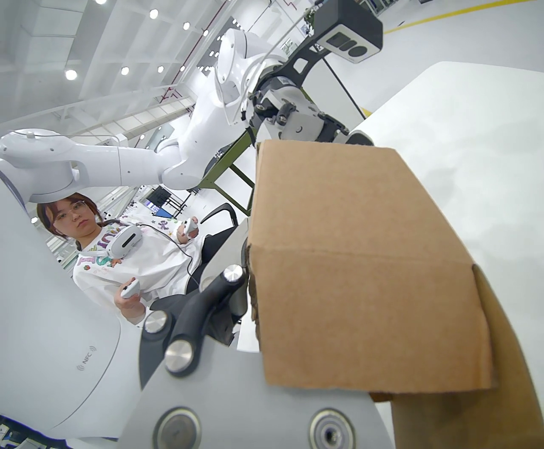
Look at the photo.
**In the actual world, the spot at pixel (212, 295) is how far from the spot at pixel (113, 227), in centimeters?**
100.2 centimeters

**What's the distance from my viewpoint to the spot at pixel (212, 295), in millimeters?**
75 millimeters

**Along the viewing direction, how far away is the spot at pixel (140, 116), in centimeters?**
525.7 centimeters

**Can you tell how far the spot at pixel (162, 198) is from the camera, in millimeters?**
4556 millimeters

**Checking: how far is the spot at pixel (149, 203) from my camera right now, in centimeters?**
470.6 centimeters

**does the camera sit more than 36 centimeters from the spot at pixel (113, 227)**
yes

